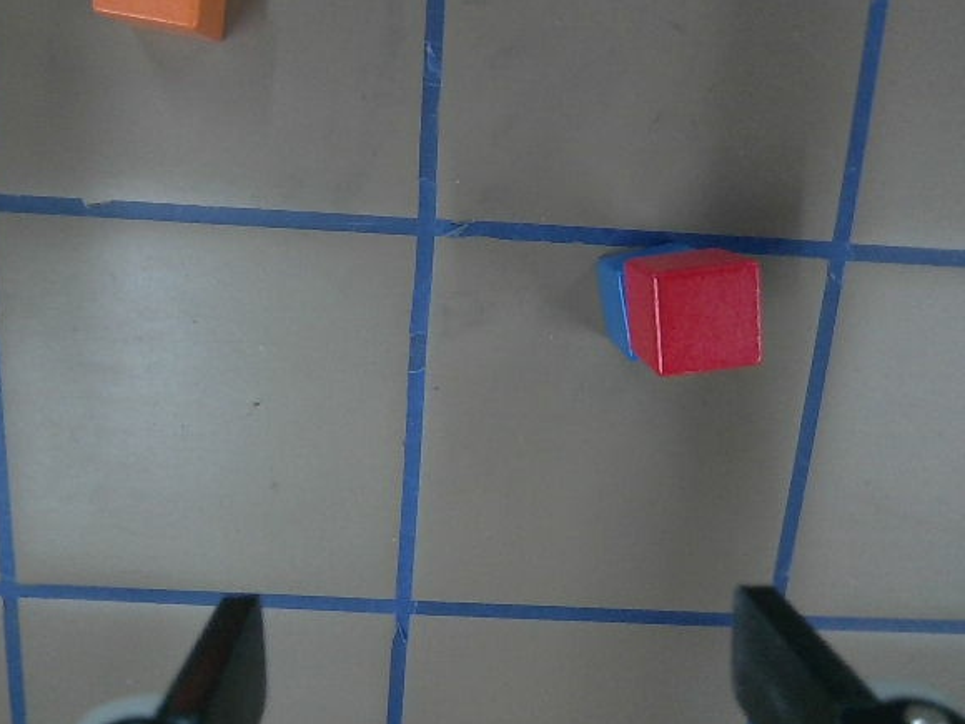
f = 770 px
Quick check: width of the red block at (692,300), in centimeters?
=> Close to 5.9 centimeters.
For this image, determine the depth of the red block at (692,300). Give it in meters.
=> That's 0.349 meters.
